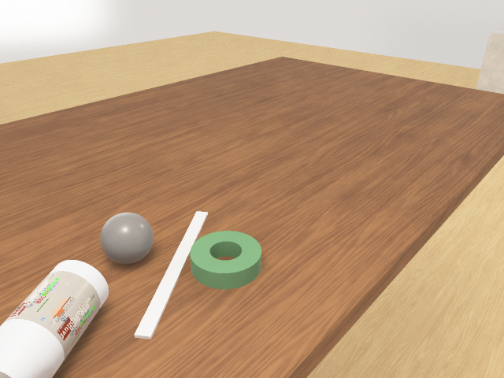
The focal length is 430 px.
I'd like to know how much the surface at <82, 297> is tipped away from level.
roughly 55°
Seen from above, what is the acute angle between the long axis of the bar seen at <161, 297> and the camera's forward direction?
roughly 8°
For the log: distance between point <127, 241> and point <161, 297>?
roughly 6 centimeters
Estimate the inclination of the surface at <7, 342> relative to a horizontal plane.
roughly 29°
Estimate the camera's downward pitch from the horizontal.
roughly 28°
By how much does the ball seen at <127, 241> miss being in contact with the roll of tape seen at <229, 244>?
roughly 4 centimeters
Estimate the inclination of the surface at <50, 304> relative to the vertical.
roughly 70°
